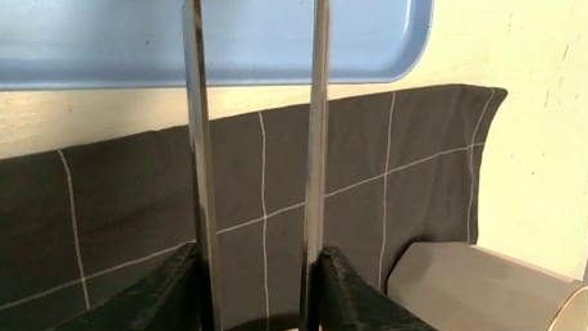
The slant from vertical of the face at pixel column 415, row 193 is 89°.
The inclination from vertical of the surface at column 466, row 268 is 3°.
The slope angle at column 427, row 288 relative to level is 85°.
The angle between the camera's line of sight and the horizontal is 47°.
